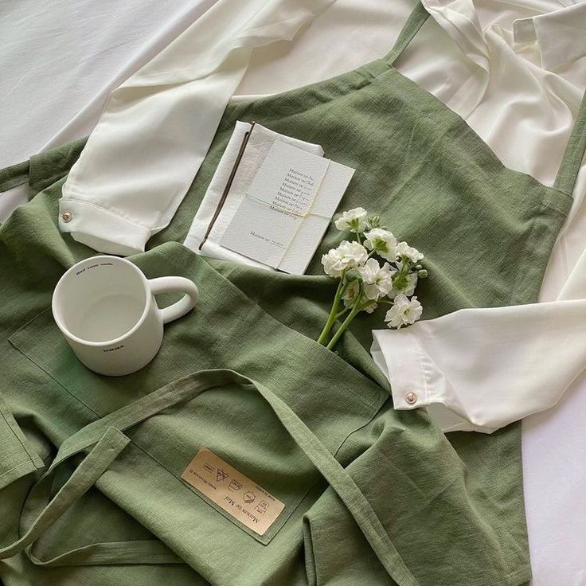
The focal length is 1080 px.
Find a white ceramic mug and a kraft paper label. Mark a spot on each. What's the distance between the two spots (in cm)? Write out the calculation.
White ceramic mug: at (116, 313), depth: about 93.9 cm
Kraft paper label: at (232, 491), depth: about 91.1 cm
Difference across the image: about 18.1 cm
Depth difference = 93.9 - 91.1 = 2.8 cm
Straight-line distance = sqrt(difference across the image^2 + depth difference^2) = sqrt(18.1^2 + 2.8^2) = 18.3 cm
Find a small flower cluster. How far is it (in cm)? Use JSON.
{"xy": [372, 273], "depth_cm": 93.6}
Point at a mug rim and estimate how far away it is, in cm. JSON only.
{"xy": [114, 339], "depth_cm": 90.5}
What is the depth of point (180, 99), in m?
1.046
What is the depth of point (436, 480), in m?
0.890
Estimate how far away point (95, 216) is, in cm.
100.0
